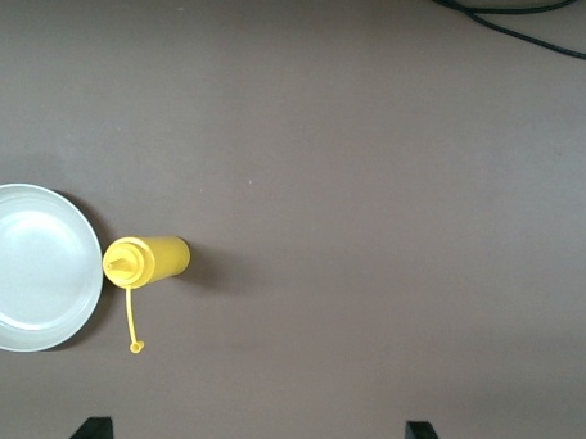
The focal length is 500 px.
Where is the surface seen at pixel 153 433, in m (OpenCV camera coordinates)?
(-0.170, 0.261, 0.590)

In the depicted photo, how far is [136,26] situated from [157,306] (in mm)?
332

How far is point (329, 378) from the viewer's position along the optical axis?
57.8cm

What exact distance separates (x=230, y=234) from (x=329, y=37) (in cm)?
25.4

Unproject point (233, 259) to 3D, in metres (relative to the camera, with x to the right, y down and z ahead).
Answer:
(-0.070, 0.048, 0.586)

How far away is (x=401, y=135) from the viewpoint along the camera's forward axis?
578mm

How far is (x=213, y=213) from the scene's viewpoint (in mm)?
588

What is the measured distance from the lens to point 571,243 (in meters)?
0.566

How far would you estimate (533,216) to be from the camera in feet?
1.866

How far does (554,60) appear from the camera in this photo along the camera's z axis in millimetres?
570

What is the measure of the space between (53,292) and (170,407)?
0.647 feet

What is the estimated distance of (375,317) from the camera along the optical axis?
57.6cm

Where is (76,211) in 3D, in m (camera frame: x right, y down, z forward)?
(-0.247, -0.009, 0.569)

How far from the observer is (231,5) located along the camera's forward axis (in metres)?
0.592

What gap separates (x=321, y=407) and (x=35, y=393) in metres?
0.353

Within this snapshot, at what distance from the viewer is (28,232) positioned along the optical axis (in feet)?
1.945

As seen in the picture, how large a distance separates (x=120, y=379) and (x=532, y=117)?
575 mm

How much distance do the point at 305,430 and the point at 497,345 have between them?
24.8 centimetres
